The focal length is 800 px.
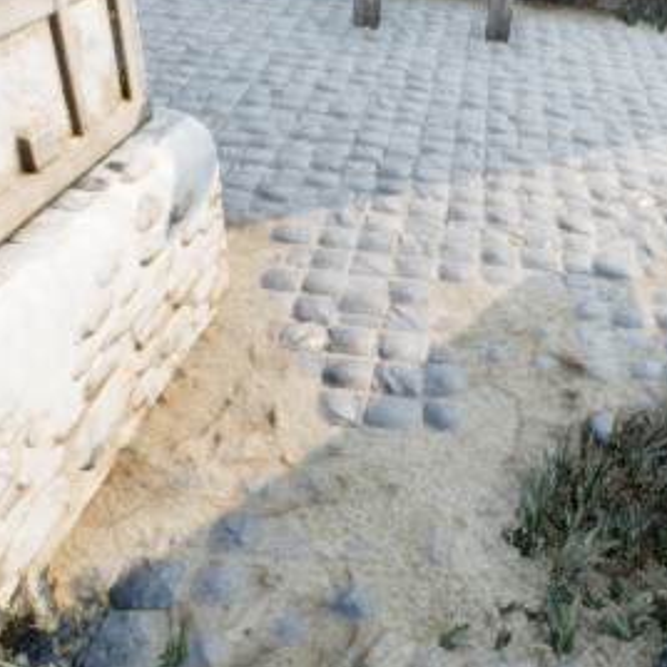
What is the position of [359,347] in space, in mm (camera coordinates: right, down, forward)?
(163, 69, 4101)

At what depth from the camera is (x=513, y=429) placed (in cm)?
360

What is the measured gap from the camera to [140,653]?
2810mm

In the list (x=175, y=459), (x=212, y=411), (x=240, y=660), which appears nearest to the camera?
(x=240, y=660)

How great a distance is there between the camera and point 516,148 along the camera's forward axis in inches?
239

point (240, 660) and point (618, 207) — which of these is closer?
point (240, 660)

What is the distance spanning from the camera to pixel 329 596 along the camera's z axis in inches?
116

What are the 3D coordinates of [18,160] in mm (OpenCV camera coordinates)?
(-1074, -613, 3044)

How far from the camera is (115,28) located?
3.47 meters

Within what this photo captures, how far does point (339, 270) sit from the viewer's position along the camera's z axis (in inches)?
184

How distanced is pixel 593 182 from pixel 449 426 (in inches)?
113

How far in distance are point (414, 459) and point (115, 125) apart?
74.5 inches

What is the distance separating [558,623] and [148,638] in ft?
4.58

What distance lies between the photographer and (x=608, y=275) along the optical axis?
15.2ft

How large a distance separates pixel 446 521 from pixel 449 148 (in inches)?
142

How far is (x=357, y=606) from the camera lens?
2909mm

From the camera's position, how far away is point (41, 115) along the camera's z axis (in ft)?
10.2

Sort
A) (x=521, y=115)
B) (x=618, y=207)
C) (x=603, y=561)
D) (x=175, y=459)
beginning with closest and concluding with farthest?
(x=603, y=561)
(x=175, y=459)
(x=618, y=207)
(x=521, y=115)

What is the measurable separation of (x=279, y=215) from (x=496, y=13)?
4273mm

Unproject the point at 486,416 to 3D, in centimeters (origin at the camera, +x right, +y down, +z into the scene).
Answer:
(74, 39, 367)

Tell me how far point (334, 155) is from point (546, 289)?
211cm

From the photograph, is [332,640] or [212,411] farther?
[212,411]

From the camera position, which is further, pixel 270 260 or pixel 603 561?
pixel 270 260
